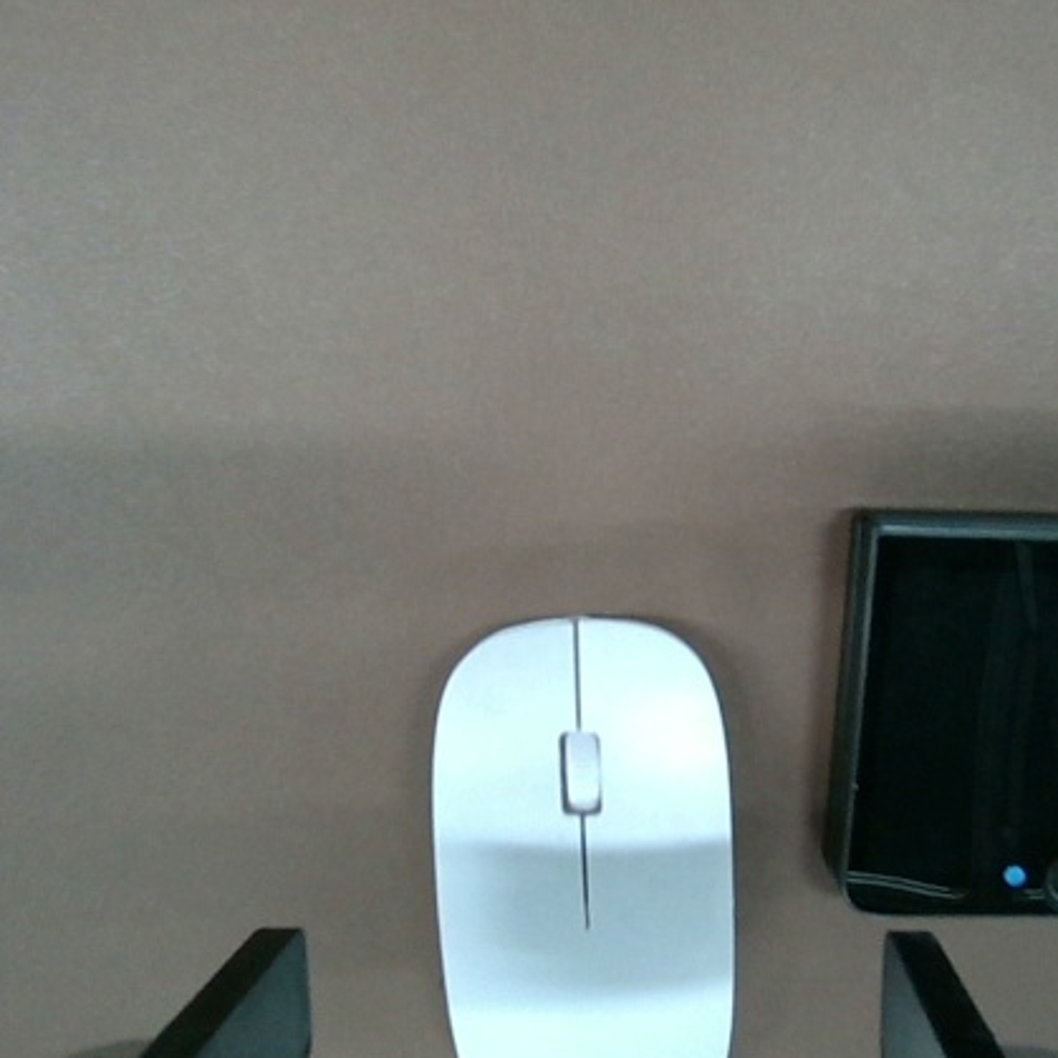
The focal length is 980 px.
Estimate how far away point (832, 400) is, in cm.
19.0
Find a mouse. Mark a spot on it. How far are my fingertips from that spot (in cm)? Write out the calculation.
Where the fingertips would meet: pixel (595, 986), depth ≈ 16.4 cm
Mouse: pixel (579, 758), depth ≈ 17.9 cm
Ahead = object depth - fingertip depth = 17.9 - 16.4 = 1.5 cm
Right of the fingertips ≈ -0.4 cm
Down from the fingertips ≈ -3.6 cm
Total distance = sqrt(ahead^2 + right^2 + down^2) = sqrt(1.5^2 + (-0.4)^2 + (-3.6)^2) = 3.9 cm
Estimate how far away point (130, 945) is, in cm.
20.7
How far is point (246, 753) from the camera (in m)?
0.199
